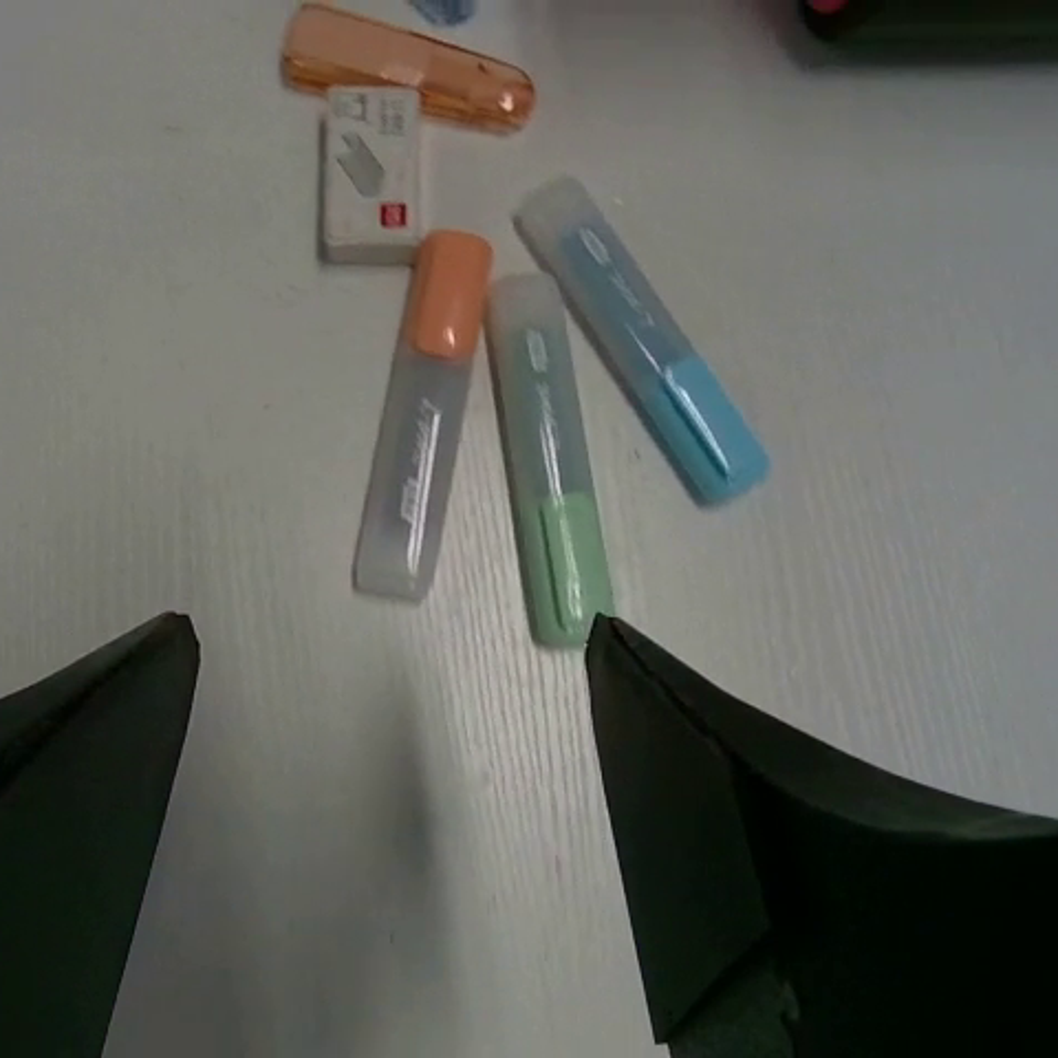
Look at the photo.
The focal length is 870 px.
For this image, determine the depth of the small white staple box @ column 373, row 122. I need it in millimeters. approx. 277 millimeters
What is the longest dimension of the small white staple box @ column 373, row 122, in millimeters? approx. 58 millimeters
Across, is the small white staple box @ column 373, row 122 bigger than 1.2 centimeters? yes
